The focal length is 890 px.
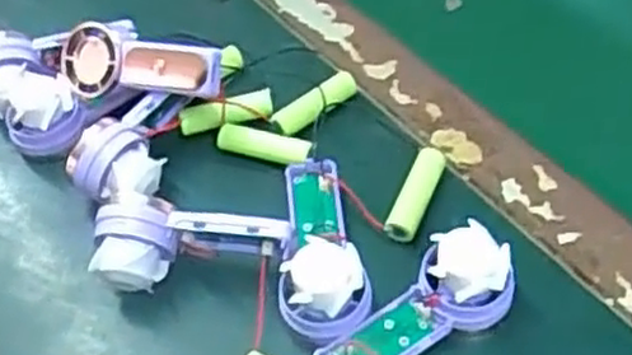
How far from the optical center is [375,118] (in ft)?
1.54

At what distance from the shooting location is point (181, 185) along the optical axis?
474mm

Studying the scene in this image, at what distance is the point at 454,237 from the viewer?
15.13 inches

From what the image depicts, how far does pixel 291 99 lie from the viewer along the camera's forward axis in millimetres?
480

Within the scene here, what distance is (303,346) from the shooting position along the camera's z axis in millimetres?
386

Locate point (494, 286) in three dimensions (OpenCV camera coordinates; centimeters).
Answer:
(7.4, 4.5, 37.5)

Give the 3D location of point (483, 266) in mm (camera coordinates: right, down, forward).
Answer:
(69, 36, 370)

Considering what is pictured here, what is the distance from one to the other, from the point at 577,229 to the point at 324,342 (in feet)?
0.43

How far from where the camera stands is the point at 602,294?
39.7 cm

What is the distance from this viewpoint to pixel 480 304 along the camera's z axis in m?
0.38

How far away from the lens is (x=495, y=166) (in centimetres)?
45.0

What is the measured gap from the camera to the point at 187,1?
58.6cm

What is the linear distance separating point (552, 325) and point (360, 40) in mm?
214

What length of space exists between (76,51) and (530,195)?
0.25m

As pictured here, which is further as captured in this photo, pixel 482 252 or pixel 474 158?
pixel 474 158

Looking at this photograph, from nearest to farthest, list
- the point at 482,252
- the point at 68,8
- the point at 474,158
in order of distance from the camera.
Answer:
the point at 482,252
the point at 474,158
the point at 68,8

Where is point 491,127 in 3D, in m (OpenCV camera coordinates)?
(0.093, -0.026, 0.469)

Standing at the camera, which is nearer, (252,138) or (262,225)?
(262,225)

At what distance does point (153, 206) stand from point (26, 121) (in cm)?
11.4

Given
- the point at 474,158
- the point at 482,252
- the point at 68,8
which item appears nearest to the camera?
the point at 482,252

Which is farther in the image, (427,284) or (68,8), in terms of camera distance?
(68,8)

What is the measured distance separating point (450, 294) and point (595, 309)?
68 millimetres

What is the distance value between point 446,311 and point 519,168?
0.326ft
